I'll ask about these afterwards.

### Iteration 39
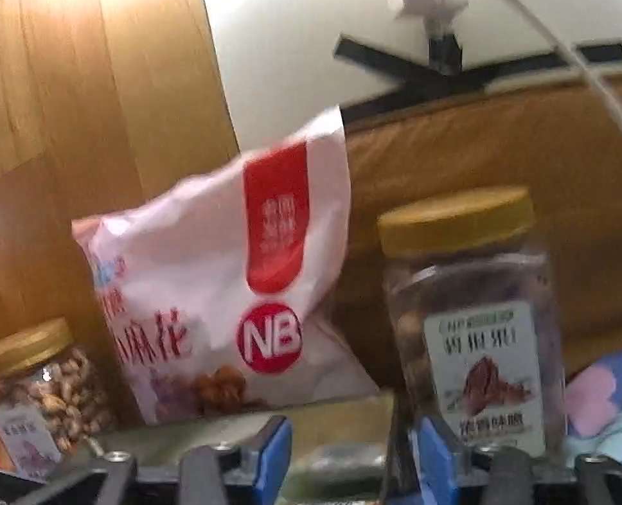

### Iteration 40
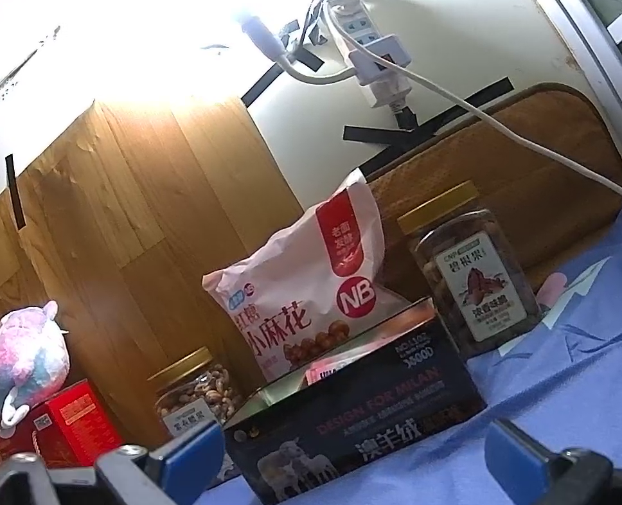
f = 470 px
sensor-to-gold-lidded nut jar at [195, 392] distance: 54.2 centimetres.
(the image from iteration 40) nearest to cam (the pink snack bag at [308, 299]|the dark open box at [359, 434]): The dark open box.
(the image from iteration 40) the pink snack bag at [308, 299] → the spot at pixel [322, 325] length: 3.3 centimetres.
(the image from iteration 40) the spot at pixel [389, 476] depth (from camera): 29.7 centimetres.
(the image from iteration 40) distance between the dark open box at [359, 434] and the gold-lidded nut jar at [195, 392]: 26.7 centimetres.
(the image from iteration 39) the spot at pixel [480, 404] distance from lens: 24.2 centimetres.
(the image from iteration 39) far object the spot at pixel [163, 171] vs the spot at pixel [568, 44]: The spot at pixel [163, 171].
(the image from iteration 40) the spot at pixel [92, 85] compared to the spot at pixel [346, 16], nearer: The spot at pixel [346, 16].
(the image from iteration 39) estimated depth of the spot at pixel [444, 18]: 30.8 centimetres.
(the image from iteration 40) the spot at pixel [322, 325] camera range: 50.9 centimetres.
